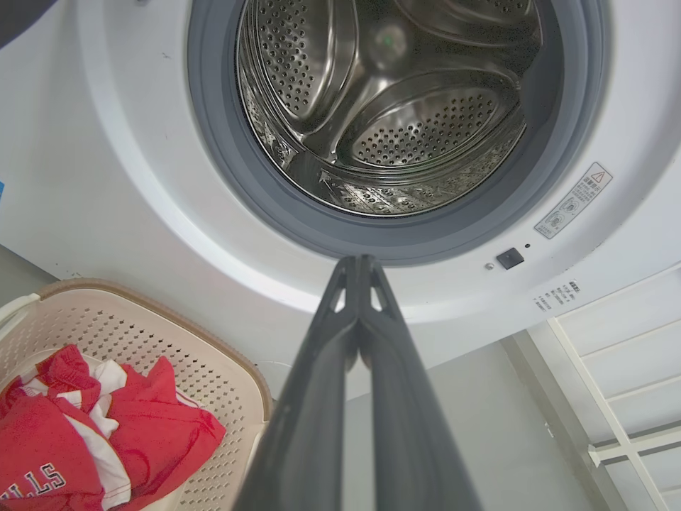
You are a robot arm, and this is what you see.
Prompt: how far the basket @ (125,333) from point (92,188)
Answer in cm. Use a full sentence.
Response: The basket @ (125,333) and point (92,188) sit about 18.1 cm from each other.

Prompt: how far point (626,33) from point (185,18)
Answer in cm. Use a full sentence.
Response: Point (626,33) and point (185,18) sit about 33.4 cm from each other.

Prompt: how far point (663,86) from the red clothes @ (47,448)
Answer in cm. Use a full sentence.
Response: Point (663,86) and the red clothes @ (47,448) sit about 60.7 cm from each other.

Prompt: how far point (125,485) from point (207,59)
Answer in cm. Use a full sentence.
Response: Point (125,485) and point (207,59) sit about 42.6 cm from each other.

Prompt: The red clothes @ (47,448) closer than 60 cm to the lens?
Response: yes

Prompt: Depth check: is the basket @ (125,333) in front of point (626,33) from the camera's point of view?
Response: no

